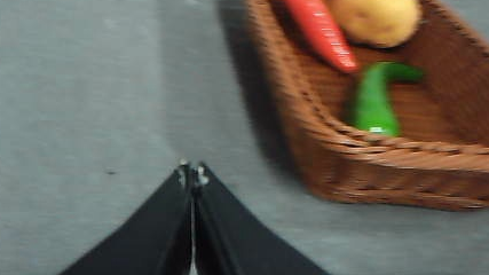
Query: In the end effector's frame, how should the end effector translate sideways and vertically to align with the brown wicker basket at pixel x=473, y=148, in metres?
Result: 0.146 m right and 0.059 m down
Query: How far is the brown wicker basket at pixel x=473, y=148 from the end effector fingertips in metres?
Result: 0.202 m
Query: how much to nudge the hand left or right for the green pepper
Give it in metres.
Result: 0.113 m right
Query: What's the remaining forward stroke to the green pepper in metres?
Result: 0.184 m
